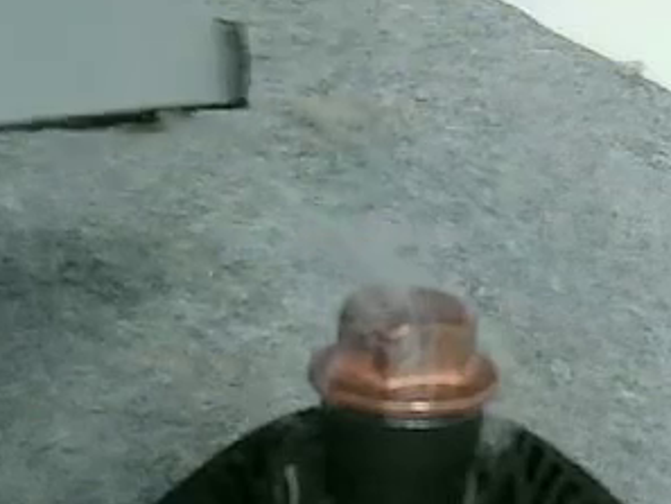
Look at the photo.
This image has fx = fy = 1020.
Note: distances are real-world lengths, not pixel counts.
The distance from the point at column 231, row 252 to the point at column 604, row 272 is 13 centimeters.
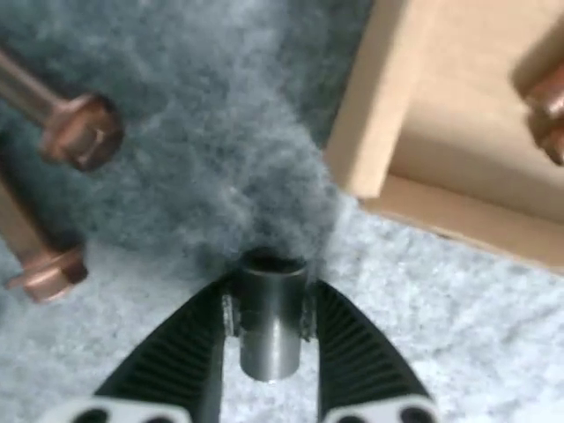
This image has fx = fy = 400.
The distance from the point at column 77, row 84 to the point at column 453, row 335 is 13 centimeters.
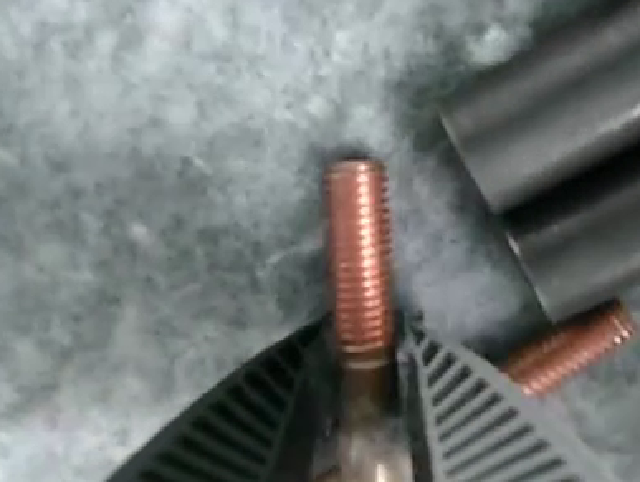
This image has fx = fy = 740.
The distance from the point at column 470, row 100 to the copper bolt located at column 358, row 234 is 3 centimeters.
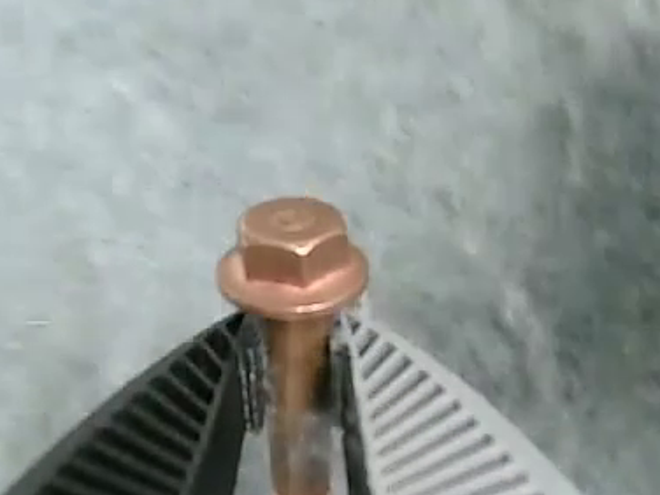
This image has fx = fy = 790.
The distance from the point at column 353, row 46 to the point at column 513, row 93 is 5 centimeters.
